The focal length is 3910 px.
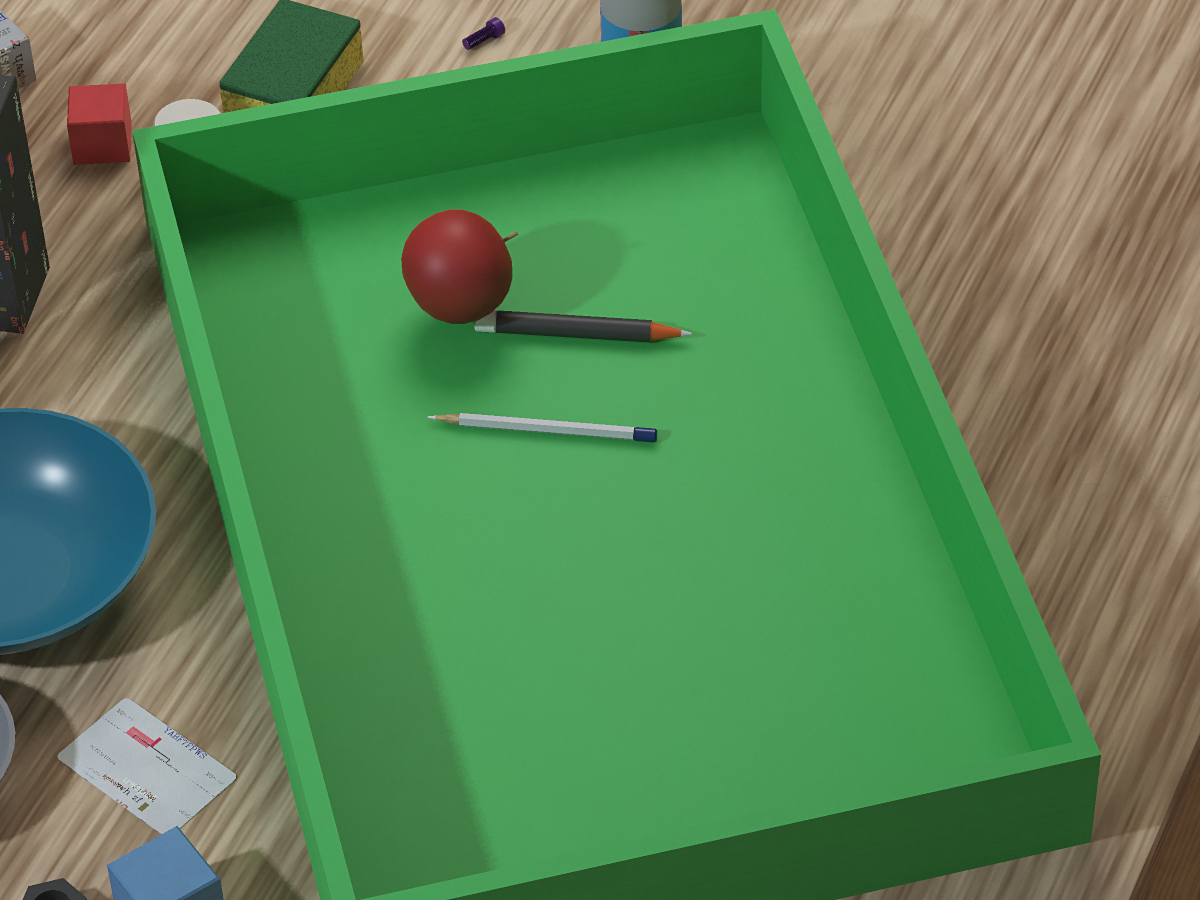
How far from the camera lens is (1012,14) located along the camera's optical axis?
2.504m

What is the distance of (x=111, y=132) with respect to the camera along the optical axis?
2409 millimetres

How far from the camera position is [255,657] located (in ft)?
7.082

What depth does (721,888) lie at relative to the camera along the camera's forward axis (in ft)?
6.581

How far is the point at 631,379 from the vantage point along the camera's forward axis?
229.0 centimetres

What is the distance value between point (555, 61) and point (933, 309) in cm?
27.6

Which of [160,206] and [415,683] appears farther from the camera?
[160,206]

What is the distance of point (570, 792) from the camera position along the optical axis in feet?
6.847

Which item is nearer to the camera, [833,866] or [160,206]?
[833,866]

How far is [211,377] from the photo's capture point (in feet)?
7.216

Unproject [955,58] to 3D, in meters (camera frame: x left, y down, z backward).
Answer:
(-0.225, -0.248, -2.477)

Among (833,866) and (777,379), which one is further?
(777,379)

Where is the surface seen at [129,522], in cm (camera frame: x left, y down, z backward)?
(26.4, 4.1, -219.8)

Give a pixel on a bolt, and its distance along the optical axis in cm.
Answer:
(485, 33), 249.0 cm

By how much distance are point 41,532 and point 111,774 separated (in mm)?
180

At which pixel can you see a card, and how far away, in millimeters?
(146,767), 2107 millimeters

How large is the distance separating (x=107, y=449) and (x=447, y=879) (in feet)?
1.125

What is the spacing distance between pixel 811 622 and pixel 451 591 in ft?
0.662

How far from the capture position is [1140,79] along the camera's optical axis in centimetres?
246.0
